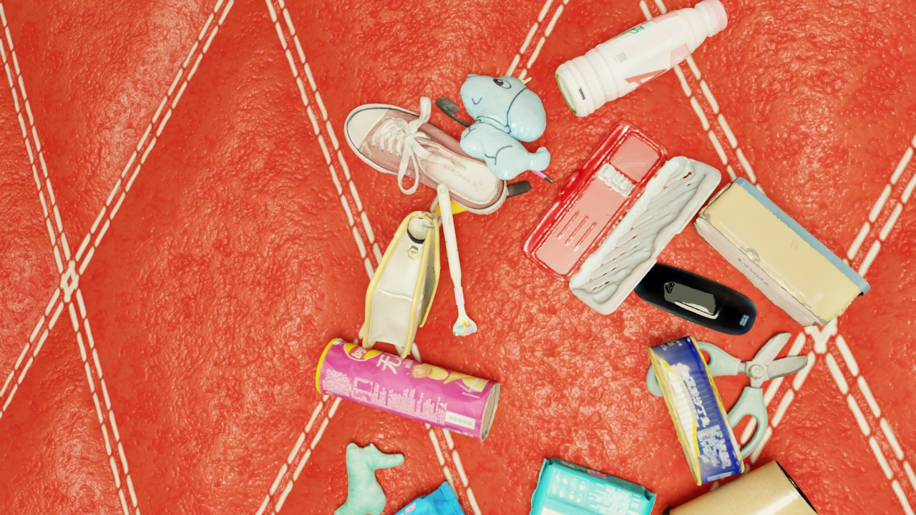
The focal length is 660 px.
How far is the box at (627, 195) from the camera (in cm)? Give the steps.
Edge pixels: (701, 161), (585, 303)
Physical span across the view ≈ 21.0 cm
Apparent span = √((701 - 585)² + (303 - 161)²) = 183 px
Distance from the camera = focal length × physical span / apparent span = 660 × 21.0 / 183 = 75.7 cm
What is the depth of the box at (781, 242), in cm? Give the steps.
Edge pixels: (711, 198), (844, 310)
Physical span across the view ≈ 18.3 cm
Apparent span = √((844 - 711)² + (310 - 198)²) = 174 px
Distance from the camera = focal length × physical span / apparent span = 660 × 18.3 / 174 = 69.4 cm
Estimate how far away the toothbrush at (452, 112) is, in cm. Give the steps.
Edge pixels: (440, 98), (549, 183)
Physical span across the view ≈ 17.4 cm
Apparent span = √((549 - 440)² + (183 - 98)²) = 138 px
Distance from the camera = focal length × physical span / apparent span = 660 × 17.4 / 138 = 83.2 cm
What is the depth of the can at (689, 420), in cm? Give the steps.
Edge pixels: (666, 343), (721, 479)
Physical span across the view ≈ 15.3 cm
Apparent span = √((721 - 666)² + (479 - 343)²) = 147 px
Distance from the camera = focal length × physical span / apparent span = 660 × 15.3 / 147 = 68.7 cm
